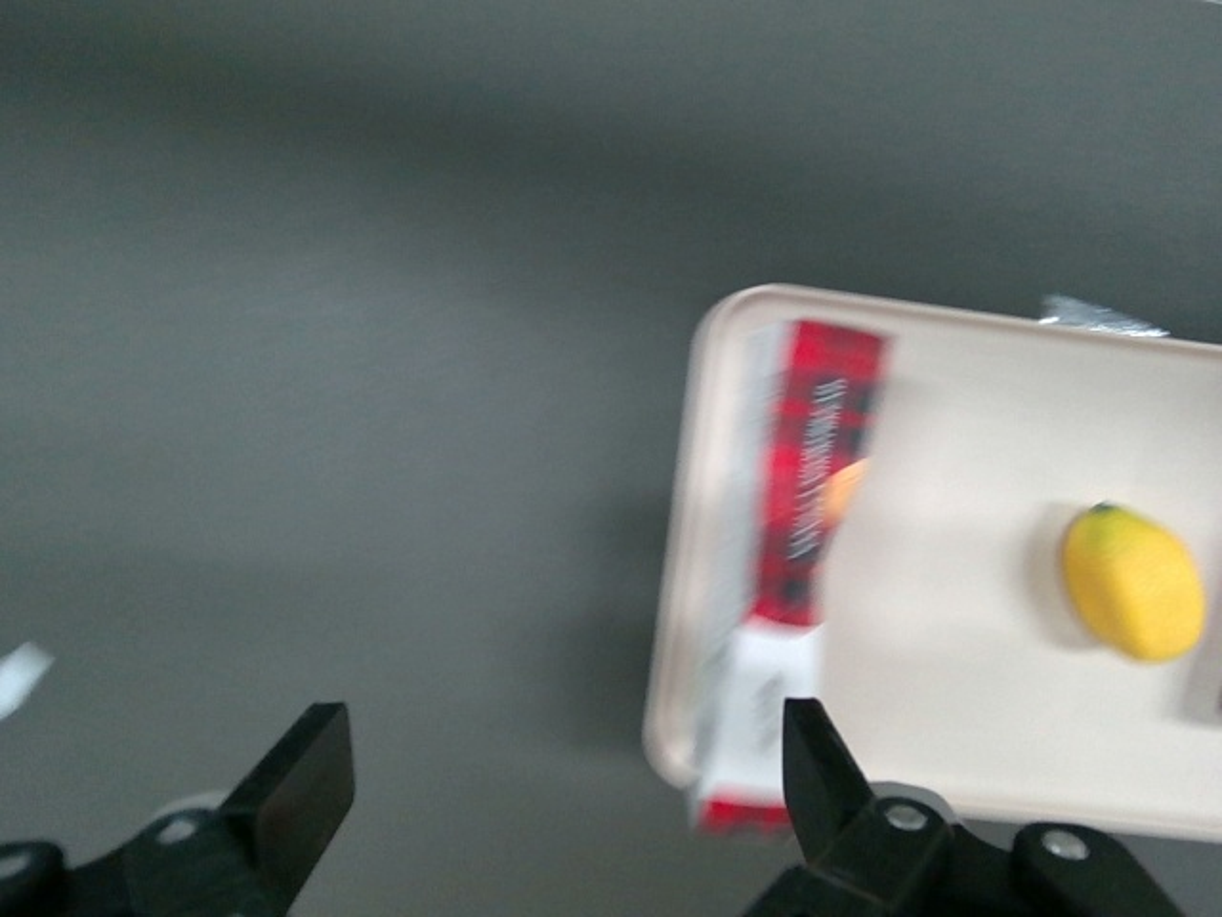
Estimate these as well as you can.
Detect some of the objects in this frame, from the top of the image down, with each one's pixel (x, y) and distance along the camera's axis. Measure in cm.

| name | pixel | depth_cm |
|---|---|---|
| red plaid snack package | [810, 388] | 28.4 |
| yellow mango | [1129, 577] | 36.7 |
| white tray | [957, 665] | 40.3 |

